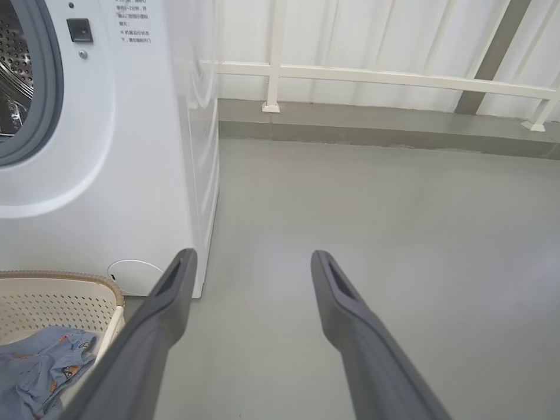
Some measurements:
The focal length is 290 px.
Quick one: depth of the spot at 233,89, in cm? 110.8 centimetres
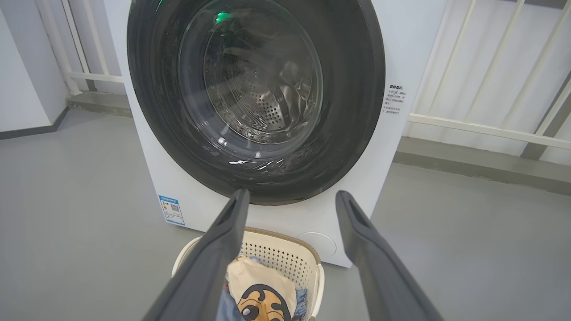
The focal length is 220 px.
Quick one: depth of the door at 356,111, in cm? 33.9 centimetres
